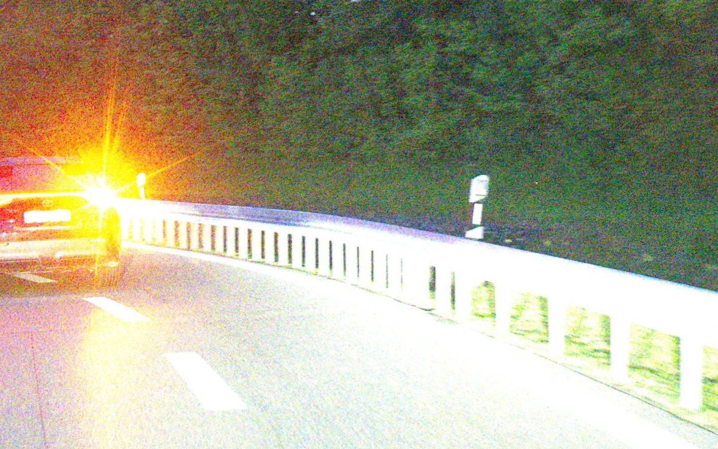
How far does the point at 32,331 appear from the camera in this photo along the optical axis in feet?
52.9

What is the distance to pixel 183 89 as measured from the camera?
3776cm

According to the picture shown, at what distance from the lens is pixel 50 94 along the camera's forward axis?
43.5 metres

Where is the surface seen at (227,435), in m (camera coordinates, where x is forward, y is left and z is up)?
(9.80, 0.75, -1.19)

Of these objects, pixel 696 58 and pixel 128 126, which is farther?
pixel 128 126

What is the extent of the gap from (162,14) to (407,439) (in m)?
29.6

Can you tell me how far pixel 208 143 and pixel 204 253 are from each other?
10024 mm

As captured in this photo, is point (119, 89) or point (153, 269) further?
point (119, 89)

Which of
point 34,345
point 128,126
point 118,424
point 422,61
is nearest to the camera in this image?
point 118,424

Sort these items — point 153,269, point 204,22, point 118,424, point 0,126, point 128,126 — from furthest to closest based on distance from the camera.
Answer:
point 0,126, point 128,126, point 204,22, point 153,269, point 118,424

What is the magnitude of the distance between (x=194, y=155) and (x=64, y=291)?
16877 mm

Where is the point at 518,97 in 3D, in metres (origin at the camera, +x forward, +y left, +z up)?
(25.35, -2.35, 1.85)

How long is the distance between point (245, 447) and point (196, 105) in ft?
94.8

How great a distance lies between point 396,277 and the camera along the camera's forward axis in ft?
61.1

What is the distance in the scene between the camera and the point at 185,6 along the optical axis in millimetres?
39000

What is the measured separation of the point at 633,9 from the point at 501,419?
1208 centimetres

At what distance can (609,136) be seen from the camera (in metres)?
22.0

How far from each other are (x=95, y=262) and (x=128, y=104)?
21878mm

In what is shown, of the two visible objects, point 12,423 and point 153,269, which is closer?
point 12,423

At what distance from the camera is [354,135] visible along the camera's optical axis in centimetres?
3155

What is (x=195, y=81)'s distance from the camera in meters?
37.4

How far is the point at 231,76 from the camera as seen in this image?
36.1 m

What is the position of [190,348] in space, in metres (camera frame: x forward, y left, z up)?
(14.23, 1.39, -1.02)
